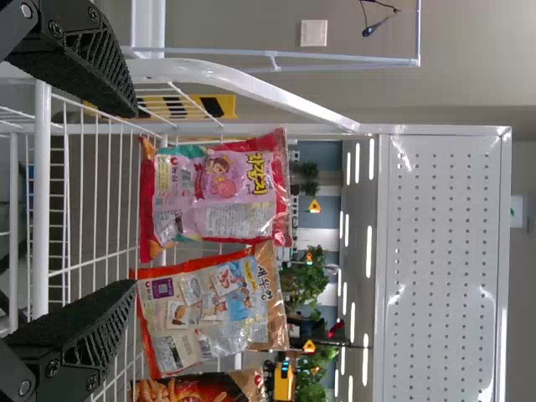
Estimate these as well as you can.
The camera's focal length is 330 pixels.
What is the true length of the snack bag at pixel (205, 309), not its size in pixels in inches? Number only.
8.2

Wider than 4 inches? I mean the snack bag at pixel (205, 309). Reply YES or NO.
YES

Guess how far the snack bag at pixel (205, 309) is from the lens. [inches] Number only.
18.3

